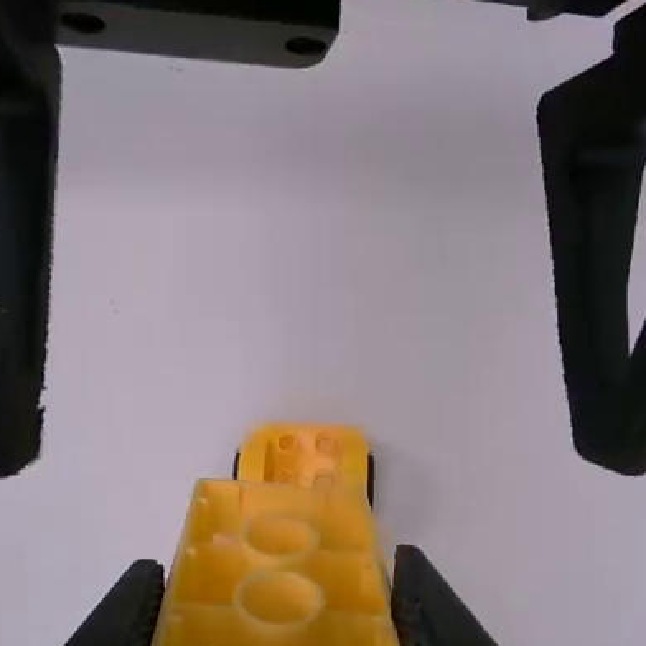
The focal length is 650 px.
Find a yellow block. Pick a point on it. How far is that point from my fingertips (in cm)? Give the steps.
Where the fingertips would meet: at (272, 592), depth ≈ 9.5 cm
Yellow block: at (280, 613), depth ≈ 8.7 cm
Ahead = object depth - fingertip depth = 8.7 - 9.5 = -0.8 cm
Right of the fingertips ≈ 0.1 cm
Down from the fingertips ≈ 0.0 cm
Straight-line distance = sqrt(ahead^2 + right^2 + down^2) = sqrt((-0.8)^2 + 0.1^2 + 0.0^2) = 0.8 cm
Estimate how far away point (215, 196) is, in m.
0.35
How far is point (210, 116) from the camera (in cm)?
36.3
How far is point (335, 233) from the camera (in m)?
0.33
